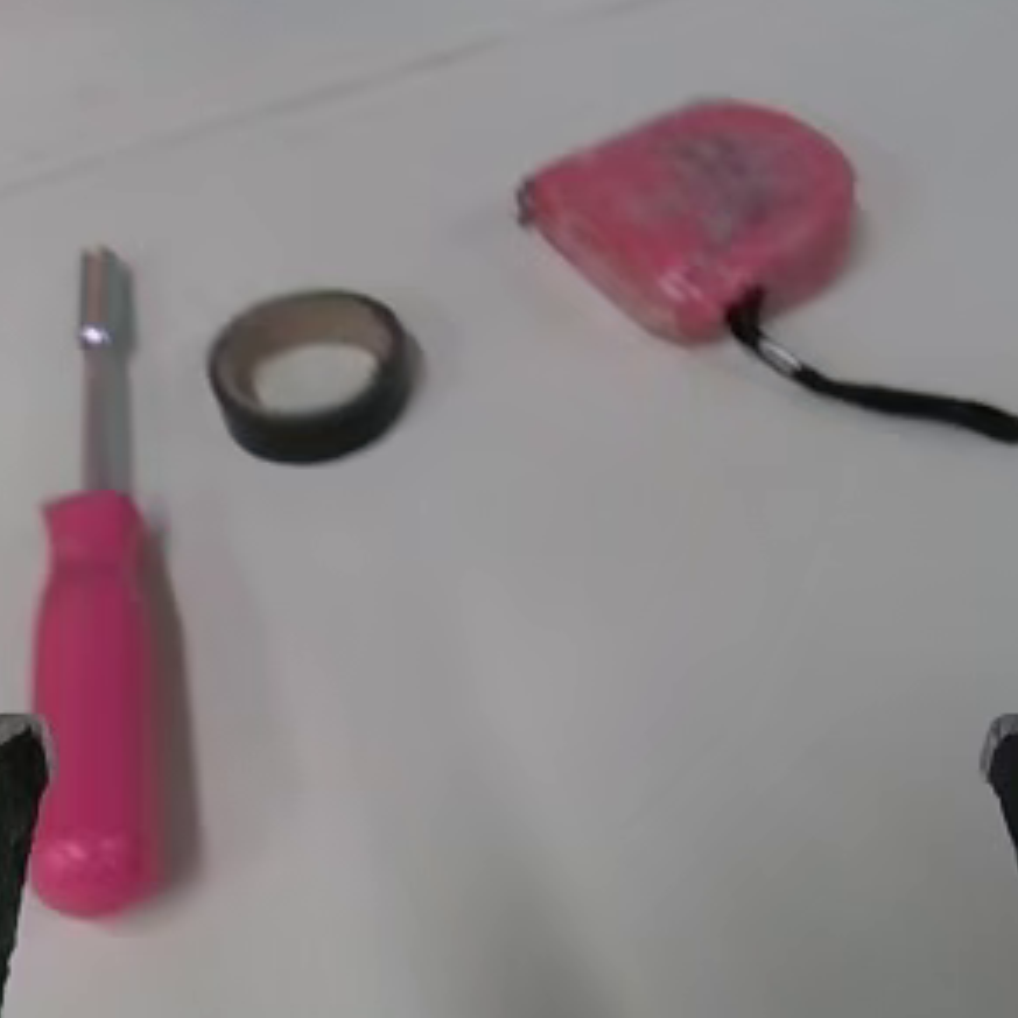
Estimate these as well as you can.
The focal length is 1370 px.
Input: Of the two upright gridlines in a rule-of-thirds overlay, which one, right or left, is closer to the pink tape measure?
Output: Right.
Input: Cropping away the half of the image without the pink tape measure, which half would be kept, left or right?
Output: Right.
